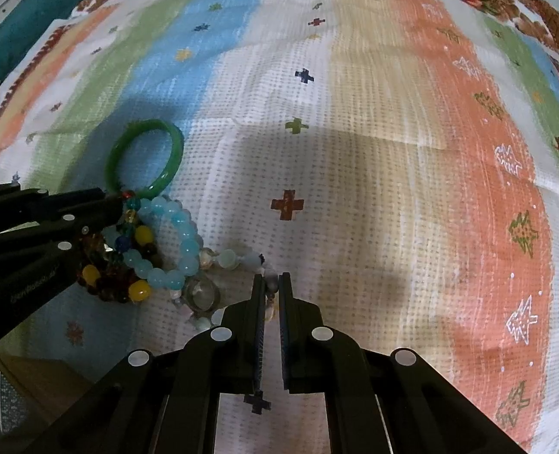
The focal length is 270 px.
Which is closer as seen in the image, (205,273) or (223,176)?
(205,273)

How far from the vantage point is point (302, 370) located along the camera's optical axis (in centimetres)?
6.4

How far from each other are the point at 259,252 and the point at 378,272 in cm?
6.9

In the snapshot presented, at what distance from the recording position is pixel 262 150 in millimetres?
173

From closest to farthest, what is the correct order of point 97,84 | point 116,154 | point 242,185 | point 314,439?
point 314,439
point 242,185
point 116,154
point 97,84

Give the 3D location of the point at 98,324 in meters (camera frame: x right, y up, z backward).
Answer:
(-0.125, -0.069, -0.143)

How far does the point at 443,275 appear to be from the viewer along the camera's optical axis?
0.14 metres

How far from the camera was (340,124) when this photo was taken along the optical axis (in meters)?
0.18

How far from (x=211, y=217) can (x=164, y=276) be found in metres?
0.05

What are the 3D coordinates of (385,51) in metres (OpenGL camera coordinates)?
(0.110, 0.179, -0.212)

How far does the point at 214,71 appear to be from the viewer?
204mm

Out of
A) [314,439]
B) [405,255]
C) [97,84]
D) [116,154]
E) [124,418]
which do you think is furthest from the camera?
[97,84]

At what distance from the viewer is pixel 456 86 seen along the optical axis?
0.19 m

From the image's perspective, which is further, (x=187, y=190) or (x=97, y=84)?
(x=97, y=84)

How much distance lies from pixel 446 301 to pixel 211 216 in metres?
0.15

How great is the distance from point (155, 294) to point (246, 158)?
0.11 meters

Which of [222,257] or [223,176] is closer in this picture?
[222,257]

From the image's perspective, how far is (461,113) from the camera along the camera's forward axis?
7.03 inches

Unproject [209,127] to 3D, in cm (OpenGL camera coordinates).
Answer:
(-5.2, 7.5, -18.5)

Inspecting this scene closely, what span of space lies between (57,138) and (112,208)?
7.40 inches

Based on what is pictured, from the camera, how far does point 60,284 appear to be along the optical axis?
0.07m

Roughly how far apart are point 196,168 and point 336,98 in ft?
0.39

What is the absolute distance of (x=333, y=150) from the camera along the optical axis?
0.552 feet
